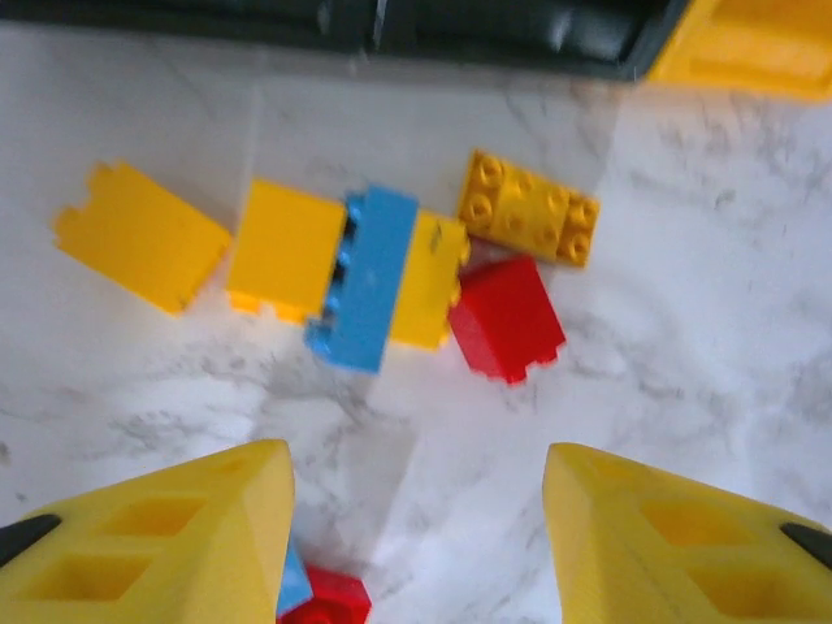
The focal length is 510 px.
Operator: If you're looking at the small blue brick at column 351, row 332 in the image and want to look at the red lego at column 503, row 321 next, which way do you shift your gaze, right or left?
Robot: right
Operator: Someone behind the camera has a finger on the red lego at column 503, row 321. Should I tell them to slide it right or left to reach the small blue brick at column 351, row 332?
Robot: left
